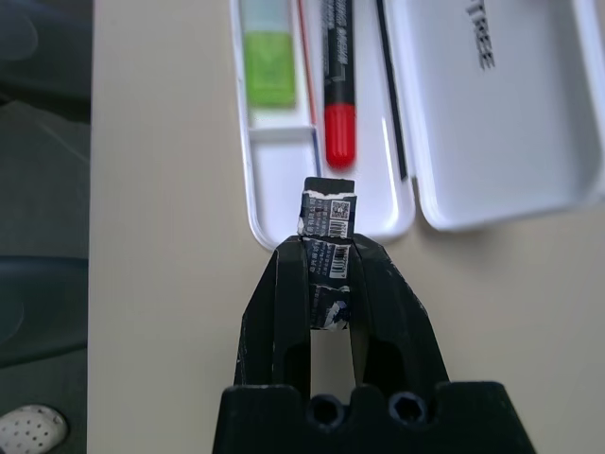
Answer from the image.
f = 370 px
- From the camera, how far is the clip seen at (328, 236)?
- 11.2 cm.
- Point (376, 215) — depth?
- 20.4 cm.
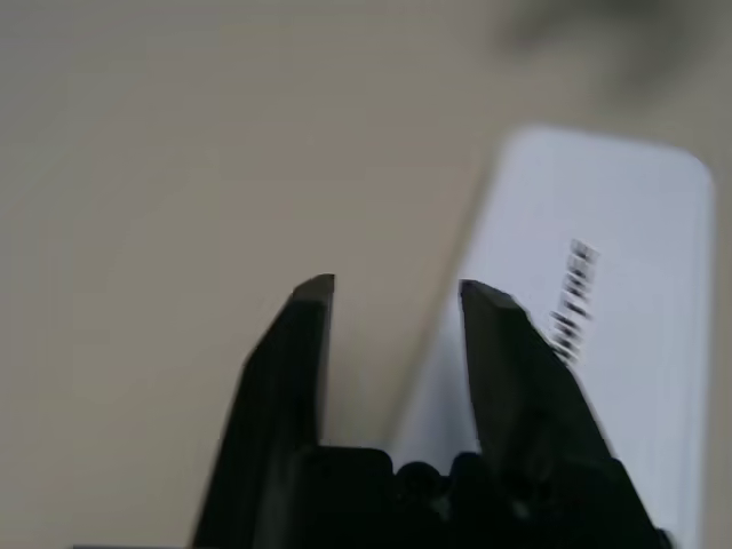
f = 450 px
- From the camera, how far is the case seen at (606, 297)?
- 17.5 cm.
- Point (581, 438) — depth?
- 7.0 cm.
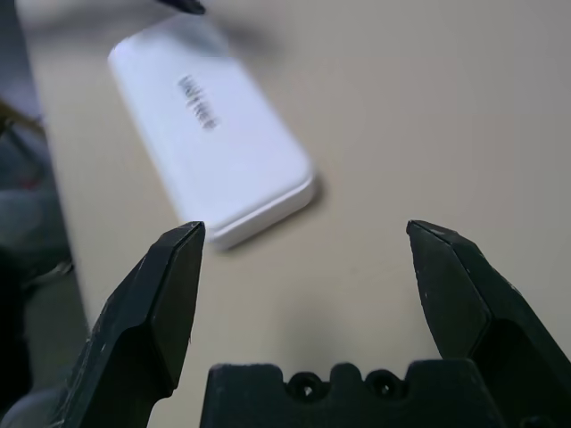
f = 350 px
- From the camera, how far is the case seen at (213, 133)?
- 23.4 cm.
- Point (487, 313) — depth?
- 7.6 cm.
